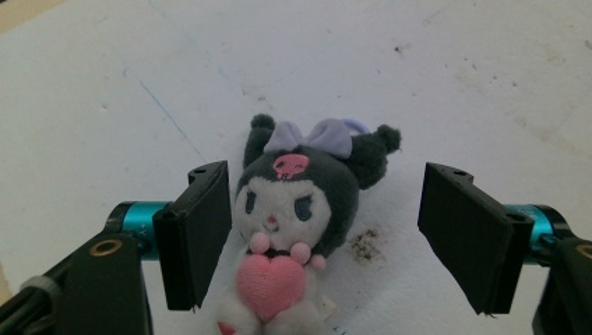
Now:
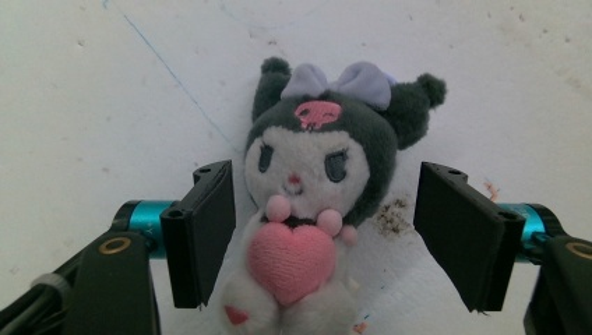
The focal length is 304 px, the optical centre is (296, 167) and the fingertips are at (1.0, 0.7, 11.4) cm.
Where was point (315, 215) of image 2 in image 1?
[289, 247]
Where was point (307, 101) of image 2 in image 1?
[283, 154]
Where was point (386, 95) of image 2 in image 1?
[347, 146]
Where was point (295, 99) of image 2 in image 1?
[274, 153]
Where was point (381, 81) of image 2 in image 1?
[344, 135]
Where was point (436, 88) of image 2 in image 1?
[391, 137]
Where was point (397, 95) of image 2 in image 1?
[358, 145]
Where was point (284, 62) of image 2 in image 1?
[269, 118]
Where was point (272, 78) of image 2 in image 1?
[259, 133]
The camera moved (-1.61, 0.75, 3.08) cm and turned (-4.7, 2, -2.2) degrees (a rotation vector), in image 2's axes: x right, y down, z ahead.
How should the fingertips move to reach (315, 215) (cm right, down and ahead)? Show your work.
Same point in image 1: (289, 247)
Lens distortion: small
Corrected for the turn = (289, 247) rotated by (4.7, -2, 2.2) degrees = (276, 220)
Shift in x = 276 - 315 = -39 px
Pixels from centre = 276 - 296 = -20 px
Depth = (focal length * move right - pixels from centre * move ahead) / shift = (304 * (-1.61) - (-20) * 3.08) / (-39) = (-489.44 - (-61.6)) / (-39) = -427.84 / (-39) = 11.0 cm
Right of the camera = (x - centre x) * depth / focal length = (315 - 296) * 11.0 / 304 = 0.7 cm
Down from the camera = (y - centre y) * depth / focal length = (215 - 167) * 11.0 / 304 = 1.7 cm
From the fingertips = (right, down, depth) - fingertips = (0.7, 1.7, 11.0) - (1.0, 0.7, 11.4) = (-0.3, 1.0, -0.4) cm
Between the fingers? yes
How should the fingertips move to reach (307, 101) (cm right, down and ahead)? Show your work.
Same point in image 1: (283, 154)
Lens distortion: small
Corrected for the turn = (283, 154) rotated by (4.7, -2, 2.2) degrees = (273, 128)
Shift in x = 273 - 307 = -34 px
Pixels from centre = 273 - 296 = -23 px
Depth = (focal length * move right - pixels from centre * move ahead) / shift = (304 * (-1.61) - (-23) * 3.08) / (-34) = (-489.44 - (-70.84)) / (-34) = -418.6 / (-34) = 12.3 cm
Right of the camera = (x - centre x) * depth / focal length = (307 - 296) * 12.3 / 304 = 0.4 cm
Down from the camera = (y - centre y) * depth / focal length = (101 - 167) * 12.3 / 304 = -2.7 cm
From the fingertips = (right, down, depth) - fingertips = (0.4, -2.7, 12.3) - (1.0, 0.7, 11.4) = (-0.6, -3.4, 0.9) cm
Between the fingers? no
